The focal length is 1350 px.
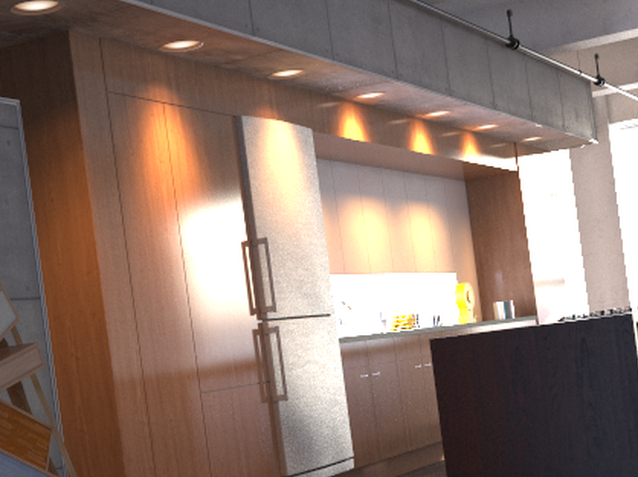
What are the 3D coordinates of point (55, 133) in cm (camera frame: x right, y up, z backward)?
(-132, 52, -683)

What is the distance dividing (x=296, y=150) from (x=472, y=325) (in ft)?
10.6

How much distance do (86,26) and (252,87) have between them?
1.83m

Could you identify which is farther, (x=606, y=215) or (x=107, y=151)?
(x=606, y=215)

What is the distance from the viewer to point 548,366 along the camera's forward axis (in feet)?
23.8

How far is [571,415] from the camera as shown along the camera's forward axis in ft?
23.6

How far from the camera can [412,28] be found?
971 cm

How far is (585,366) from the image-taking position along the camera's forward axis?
715 cm

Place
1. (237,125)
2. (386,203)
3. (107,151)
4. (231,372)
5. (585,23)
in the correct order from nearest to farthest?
1. (107,151)
2. (231,372)
3. (237,125)
4. (386,203)
5. (585,23)

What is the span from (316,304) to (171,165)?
64.8 inches

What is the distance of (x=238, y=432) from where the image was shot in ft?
25.2

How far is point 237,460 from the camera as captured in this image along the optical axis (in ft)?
24.9

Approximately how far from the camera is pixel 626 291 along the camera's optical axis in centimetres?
1798

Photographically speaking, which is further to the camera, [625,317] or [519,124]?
[519,124]

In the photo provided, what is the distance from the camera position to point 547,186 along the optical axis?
1383 cm

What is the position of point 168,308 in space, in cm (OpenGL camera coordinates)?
(-81, -38, -722)

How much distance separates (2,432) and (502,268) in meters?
9.43

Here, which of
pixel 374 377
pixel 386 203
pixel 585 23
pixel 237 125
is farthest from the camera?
pixel 585 23

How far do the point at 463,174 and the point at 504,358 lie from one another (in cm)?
555

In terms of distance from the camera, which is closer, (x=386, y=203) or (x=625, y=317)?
(x=625, y=317)

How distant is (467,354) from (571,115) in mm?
6230

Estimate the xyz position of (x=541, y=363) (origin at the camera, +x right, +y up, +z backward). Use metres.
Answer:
(1.19, -0.67, -7.26)

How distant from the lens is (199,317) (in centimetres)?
748
